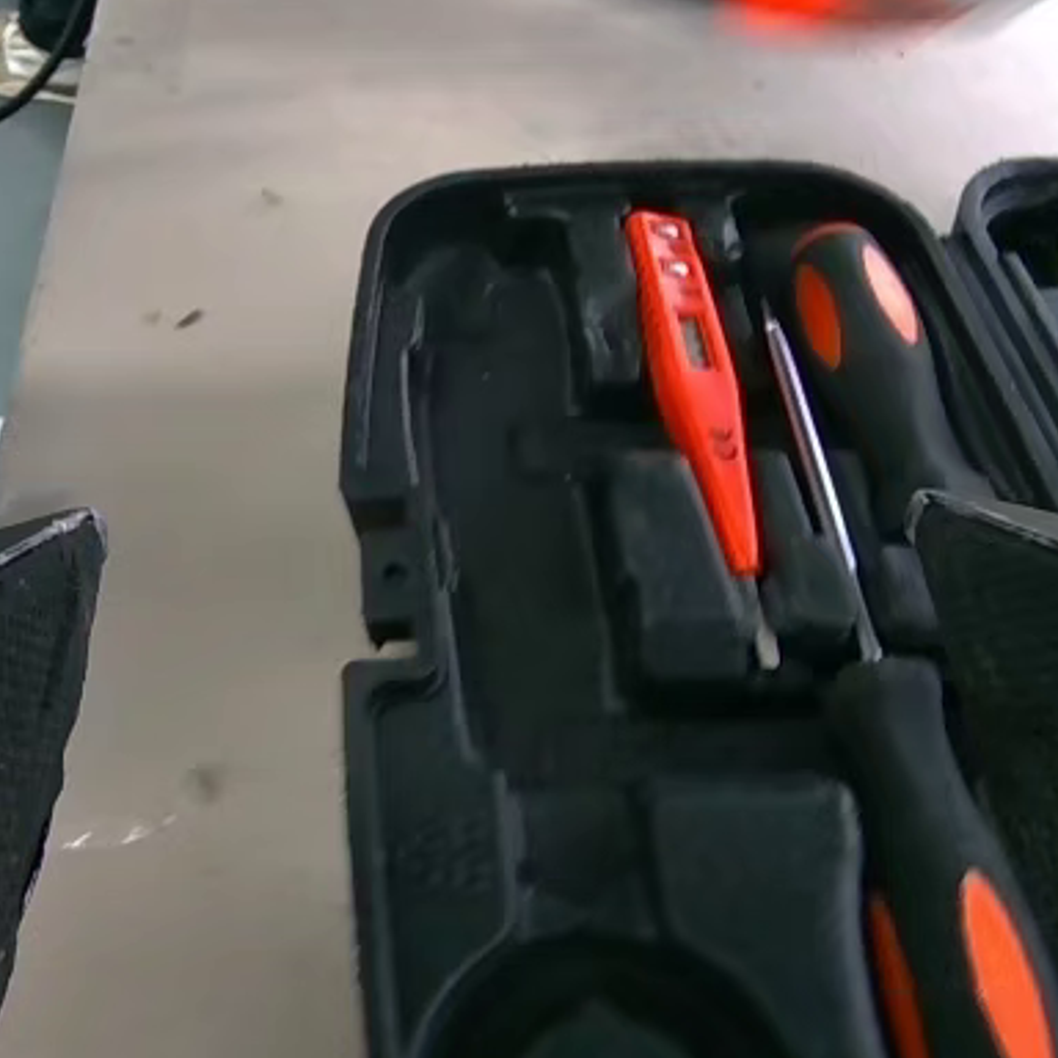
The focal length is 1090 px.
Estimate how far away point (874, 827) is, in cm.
17.6
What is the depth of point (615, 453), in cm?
22.6
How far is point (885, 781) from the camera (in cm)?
18.0
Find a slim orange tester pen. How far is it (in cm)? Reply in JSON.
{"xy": [692, 376], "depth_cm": 23.6}
